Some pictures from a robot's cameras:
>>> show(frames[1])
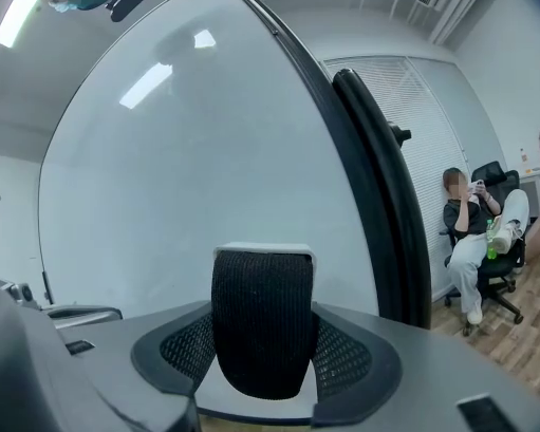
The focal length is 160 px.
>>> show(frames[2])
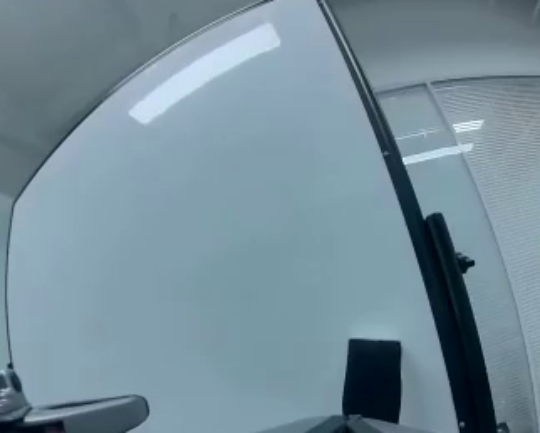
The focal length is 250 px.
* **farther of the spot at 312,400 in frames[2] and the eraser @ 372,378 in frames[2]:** the spot at 312,400 in frames[2]
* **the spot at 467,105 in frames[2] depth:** 136.2cm
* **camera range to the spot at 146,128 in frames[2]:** 50.1cm
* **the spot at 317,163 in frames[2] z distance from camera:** 31.7cm
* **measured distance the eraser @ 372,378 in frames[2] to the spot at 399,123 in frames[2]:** 163.4cm
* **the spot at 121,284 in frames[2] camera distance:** 40.3cm
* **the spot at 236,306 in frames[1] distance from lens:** 8.2cm
